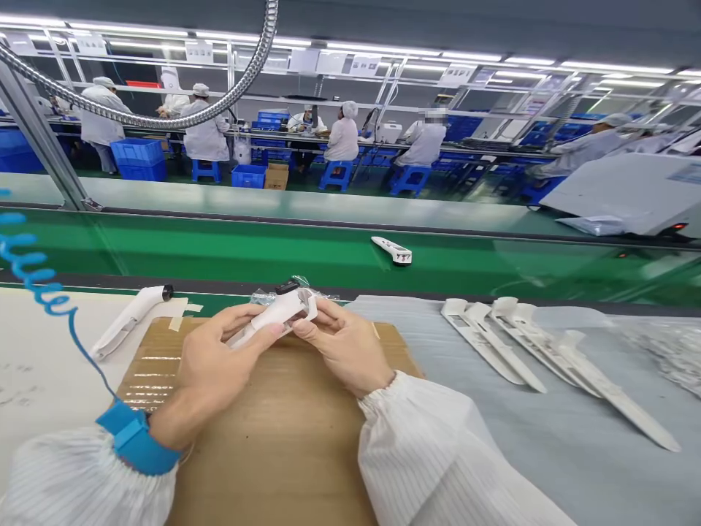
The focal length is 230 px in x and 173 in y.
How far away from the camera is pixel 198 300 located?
0.312 metres

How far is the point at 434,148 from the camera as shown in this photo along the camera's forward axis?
358.8 cm

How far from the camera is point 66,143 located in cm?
243.3

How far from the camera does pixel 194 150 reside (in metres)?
2.427

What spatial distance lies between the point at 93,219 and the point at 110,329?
0.612m

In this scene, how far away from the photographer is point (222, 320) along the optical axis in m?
0.207

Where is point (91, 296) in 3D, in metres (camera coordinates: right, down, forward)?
(-0.381, 0.072, 0.234)

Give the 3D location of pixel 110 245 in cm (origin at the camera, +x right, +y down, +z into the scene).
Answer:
(-79.5, -8.2, 55.1)

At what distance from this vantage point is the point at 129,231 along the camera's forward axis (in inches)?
21.42

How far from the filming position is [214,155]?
2.562m

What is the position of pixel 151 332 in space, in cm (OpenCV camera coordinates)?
(-25.8, 12.8, 23.8)

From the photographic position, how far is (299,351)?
0.300m

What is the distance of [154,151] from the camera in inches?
88.50
